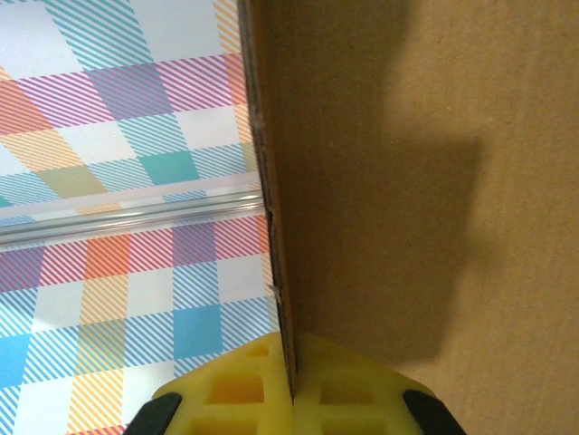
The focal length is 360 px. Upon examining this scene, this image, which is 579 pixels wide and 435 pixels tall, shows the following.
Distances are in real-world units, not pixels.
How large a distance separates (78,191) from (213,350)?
0.382 m

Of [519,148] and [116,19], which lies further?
[116,19]

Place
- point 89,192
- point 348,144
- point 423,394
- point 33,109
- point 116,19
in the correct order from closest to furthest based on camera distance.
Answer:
point 423,394 → point 348,144 → point 116,19 → point 33,109 → point 89,192

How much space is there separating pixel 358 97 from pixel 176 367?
63.6 centimetres

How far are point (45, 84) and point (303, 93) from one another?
20.04 inches

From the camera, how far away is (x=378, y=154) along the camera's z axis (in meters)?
0.087

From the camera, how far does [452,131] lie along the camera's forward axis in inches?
3.53

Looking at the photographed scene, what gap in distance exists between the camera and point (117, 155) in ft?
1.919

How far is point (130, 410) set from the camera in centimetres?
58.1

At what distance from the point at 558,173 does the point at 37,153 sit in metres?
0.656

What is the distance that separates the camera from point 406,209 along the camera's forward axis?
0.321 feet

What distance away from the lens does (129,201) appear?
27.79 inches

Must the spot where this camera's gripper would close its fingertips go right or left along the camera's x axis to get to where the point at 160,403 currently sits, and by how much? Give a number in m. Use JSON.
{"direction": "left", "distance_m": 0.023}

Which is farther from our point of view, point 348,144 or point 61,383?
point 61,383

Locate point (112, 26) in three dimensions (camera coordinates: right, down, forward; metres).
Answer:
(-0.196, -0.218, 0.399)

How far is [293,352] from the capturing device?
2.64 inches

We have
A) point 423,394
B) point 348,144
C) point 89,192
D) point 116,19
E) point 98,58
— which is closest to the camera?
point 423,394

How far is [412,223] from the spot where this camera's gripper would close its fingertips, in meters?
0.049

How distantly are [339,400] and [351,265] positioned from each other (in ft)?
0.129

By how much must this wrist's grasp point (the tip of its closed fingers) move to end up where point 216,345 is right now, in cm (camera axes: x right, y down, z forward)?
(-12.3, 18.9, 53.4)

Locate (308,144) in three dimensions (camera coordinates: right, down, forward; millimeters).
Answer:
(5, -17, 81)

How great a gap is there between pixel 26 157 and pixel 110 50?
0.261 metres

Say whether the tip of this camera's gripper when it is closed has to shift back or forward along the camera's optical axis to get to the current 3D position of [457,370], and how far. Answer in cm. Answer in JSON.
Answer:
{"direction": "forward", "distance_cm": 3.8}

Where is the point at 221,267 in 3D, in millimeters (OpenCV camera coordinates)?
(-125, 96, 696)

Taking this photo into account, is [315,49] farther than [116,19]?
No

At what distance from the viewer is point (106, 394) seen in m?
0.593

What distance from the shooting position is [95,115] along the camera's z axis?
1.660 feet
